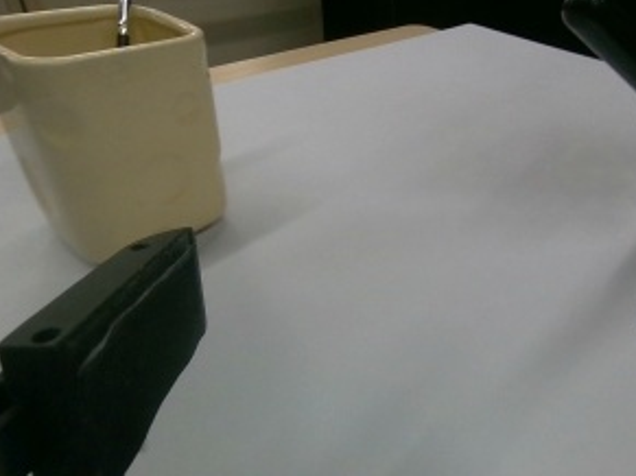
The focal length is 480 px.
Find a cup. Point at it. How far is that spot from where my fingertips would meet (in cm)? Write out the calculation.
Where the fingertips would meet: at (417, 245), depth: about 11.4 cm
Cup: at (108, 108), depth: about 19.8 cm
Forward = object depth - fingertip depth = 19.8 - 11.4 = 8.4 cm
Right of the fingertips: about -12.2 cm
Down from the fingertips: about -5.2 cm
Straight-line distance = sqrt(forward^2 + right^2 + down^2) = sqrt(8.4^2 + (-12.2)^2 + (-5.2)^2) = 15.7 cm
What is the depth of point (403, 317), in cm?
22.9
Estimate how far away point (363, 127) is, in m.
0.40
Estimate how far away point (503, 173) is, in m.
0.35
